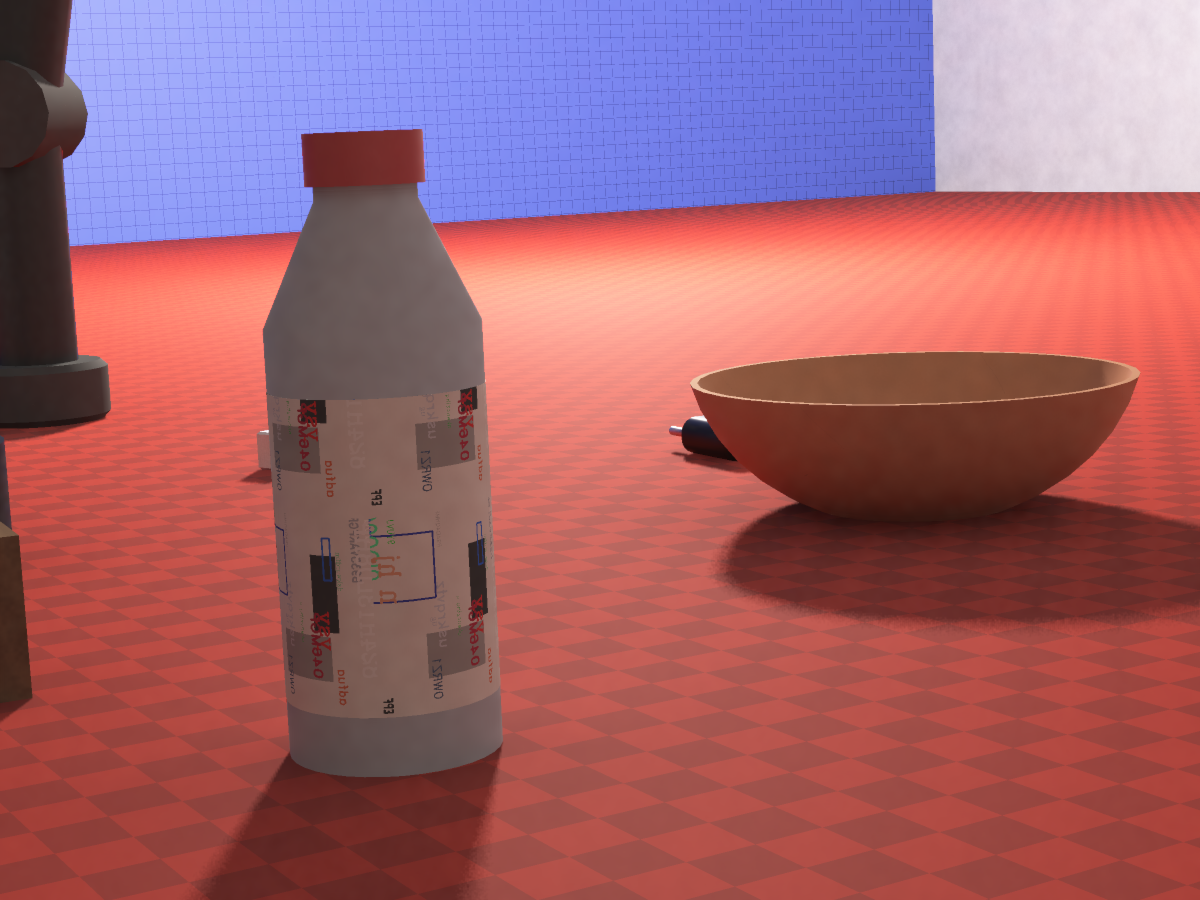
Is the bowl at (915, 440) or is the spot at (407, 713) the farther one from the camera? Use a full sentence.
Of the bowl at (915, 440) and the spot at (407, 713), the one with the larger depth is the bowl at (915, 440).
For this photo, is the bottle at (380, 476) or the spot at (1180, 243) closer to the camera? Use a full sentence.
Of the bottle at (380, 476) and the spot at (1180, 243), the one in front from the camera's view is the bottle at (380, 476).
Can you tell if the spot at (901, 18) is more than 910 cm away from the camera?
no
